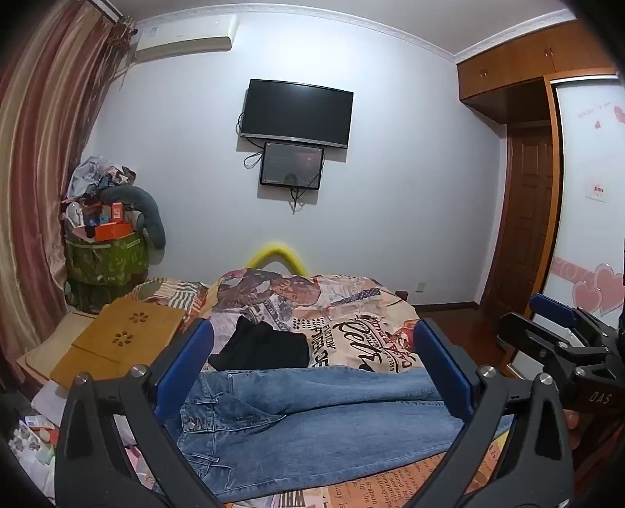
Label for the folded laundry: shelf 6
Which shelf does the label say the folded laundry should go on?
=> The label says it should go on shelf 6.
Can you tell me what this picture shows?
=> A bedroom seen from between two dark gripper fingers, with clothing laid on a printed bedspread, a screen mounted on a pale wall, a striped curtain on the left and a wooden door on the right.
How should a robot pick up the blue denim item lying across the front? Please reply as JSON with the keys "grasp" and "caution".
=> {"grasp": "pinch a fold of the denim near the waistband and lift slowly", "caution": "avoid catching the printed fabric underneath"}
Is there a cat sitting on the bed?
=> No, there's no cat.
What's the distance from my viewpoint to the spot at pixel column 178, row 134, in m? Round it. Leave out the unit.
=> 1.35
